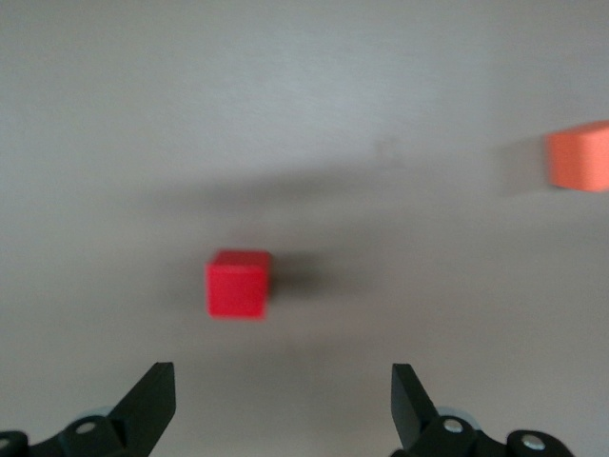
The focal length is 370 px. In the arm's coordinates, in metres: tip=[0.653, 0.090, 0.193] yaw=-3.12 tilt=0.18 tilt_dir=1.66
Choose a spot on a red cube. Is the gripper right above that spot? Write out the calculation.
Red cube: pixel (238, 285)
Going straight down, the gripper lands at: (293, 241)
Gap right in the image ≈ -0.045 m
Gap up in the image ≈ -0.021 m
Image right, in the arm's axes = (cos(yaw), sin(yaw)) = (cos(-3.12), sin(-3.12)) = (-1.000, -0.022)
Image up, in the arm's axes = (-sin(yaw), cos(yaw)) = (0.022, -1.000)
Move = gap right × image right + gap up × image up = -0.045 × (-1.000, -0.022) + (-0.021) × (0.022, -1.000) = (0.045, 0.022) m
New position = tip + move = (0.653, 0.090) + (0.045, 0.022) = (0.698, 0.112) m
Distance to move = √(0.045² + 0.022²) = 0.050 m
Lined up (within 0.02 m)? 0.050 ≥ 0.02, so no
